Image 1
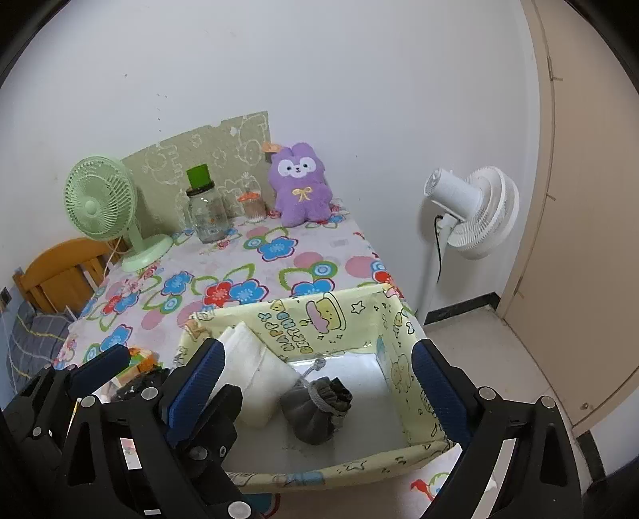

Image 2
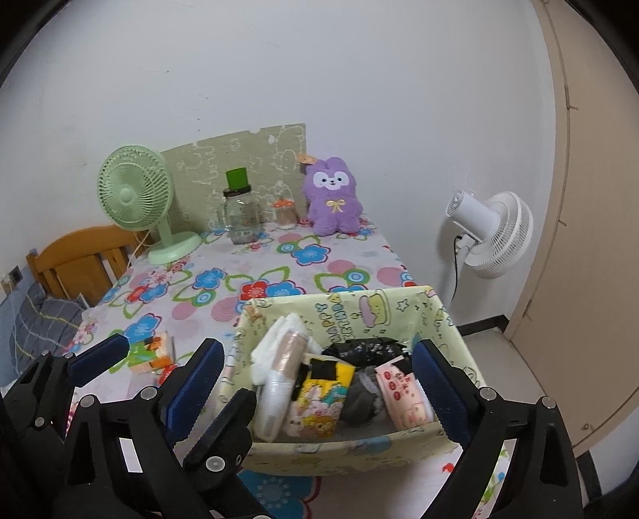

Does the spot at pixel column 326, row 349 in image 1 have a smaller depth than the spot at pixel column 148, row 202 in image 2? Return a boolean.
true
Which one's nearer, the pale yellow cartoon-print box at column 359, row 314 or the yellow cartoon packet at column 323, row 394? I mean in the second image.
the yellow cartoon packet
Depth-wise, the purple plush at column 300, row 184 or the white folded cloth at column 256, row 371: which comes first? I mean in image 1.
the white folded cloth
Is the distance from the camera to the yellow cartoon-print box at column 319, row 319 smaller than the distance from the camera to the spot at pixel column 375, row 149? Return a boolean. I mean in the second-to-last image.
true
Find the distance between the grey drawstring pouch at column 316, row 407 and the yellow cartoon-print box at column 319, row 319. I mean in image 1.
about 80 millimetres
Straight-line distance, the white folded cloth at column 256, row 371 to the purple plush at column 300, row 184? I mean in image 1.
about 443 millimetres
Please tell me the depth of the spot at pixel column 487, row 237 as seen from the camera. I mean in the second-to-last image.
about 499 millimetres
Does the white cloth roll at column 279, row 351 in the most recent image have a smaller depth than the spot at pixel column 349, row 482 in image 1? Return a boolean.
false
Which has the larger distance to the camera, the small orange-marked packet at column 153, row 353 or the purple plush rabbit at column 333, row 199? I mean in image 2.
the purple plush rabbit
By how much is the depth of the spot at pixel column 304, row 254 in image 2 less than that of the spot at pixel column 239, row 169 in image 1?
81 millimetres
